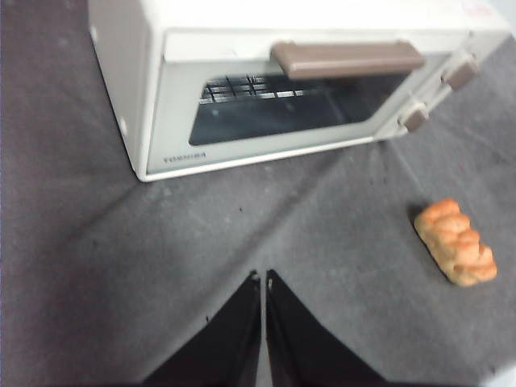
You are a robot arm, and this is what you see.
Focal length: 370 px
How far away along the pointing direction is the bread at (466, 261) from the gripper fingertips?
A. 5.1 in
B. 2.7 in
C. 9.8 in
C
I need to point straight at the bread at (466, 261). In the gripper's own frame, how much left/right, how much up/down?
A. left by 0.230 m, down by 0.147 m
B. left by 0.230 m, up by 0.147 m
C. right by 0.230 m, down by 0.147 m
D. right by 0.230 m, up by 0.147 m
C
